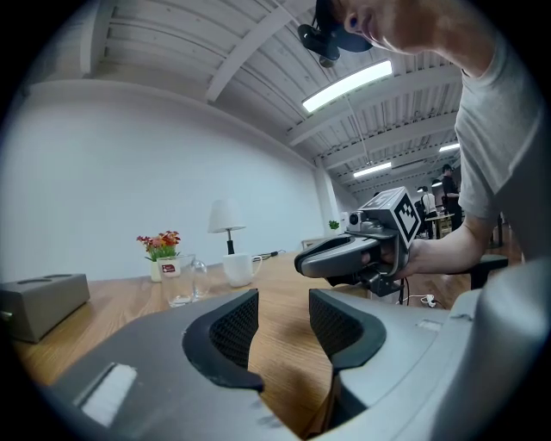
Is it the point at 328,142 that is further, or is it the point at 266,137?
the point at 328,142

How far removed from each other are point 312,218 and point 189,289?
9.203ft

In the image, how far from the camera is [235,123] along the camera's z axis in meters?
1.605

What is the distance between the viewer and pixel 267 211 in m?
1.835

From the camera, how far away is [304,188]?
9.112 ft

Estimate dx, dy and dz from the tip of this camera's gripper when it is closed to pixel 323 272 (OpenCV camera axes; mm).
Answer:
(46, 7, 33)

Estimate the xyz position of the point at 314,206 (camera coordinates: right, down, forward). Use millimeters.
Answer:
(895, -362, 3038)

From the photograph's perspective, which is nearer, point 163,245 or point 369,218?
point 369,218

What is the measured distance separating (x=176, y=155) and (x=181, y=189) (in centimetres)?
37.2

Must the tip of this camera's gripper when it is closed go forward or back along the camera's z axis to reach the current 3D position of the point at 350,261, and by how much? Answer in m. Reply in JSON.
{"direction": "forward", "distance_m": 0.028}

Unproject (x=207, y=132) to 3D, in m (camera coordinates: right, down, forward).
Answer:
(-0.847, -1.077, 1.275)

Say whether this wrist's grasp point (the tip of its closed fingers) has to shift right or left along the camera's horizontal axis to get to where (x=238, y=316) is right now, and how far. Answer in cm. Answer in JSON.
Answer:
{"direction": "left", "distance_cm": 3.5}

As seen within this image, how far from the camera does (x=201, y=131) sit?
4.028ft

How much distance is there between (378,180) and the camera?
169.25 inches

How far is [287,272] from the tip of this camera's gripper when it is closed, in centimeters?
30.6

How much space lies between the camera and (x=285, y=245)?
2.018m

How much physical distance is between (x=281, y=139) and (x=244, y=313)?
2.725 metres

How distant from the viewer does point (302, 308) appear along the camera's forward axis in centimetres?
17.6

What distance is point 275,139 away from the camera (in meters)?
2.130

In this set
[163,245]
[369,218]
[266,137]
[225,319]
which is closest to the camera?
[225,319]

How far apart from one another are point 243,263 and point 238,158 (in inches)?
64.89

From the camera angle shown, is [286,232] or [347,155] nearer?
[286,232]

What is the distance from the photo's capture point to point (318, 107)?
129.6 cm

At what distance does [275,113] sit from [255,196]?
1.601 metres

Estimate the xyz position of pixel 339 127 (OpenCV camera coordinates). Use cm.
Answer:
(138.6, -210.6, 236.0)

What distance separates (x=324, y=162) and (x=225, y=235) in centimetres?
349.8

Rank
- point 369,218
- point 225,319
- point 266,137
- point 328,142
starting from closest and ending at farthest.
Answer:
1. point 225,319
2. point 369,218
3. point 266,137
4. point 328,142
